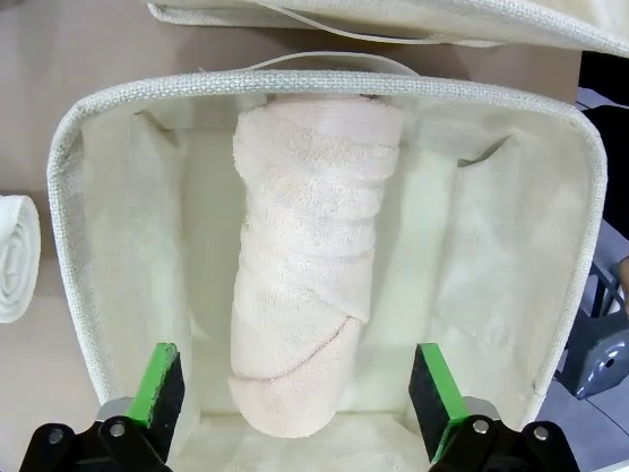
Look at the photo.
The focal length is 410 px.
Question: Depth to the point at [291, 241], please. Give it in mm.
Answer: That's 180 millimeters.

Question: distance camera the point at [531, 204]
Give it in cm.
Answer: It's roughly 20.5 centimeters from the lens.

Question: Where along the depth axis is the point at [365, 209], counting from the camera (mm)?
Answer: 178 millimeters.

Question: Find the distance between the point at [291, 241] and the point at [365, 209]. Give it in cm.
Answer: That's roughly 3.5 centimeters.

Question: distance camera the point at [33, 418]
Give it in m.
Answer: Close to 0.328 meters.

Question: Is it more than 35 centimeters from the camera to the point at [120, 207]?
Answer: No.

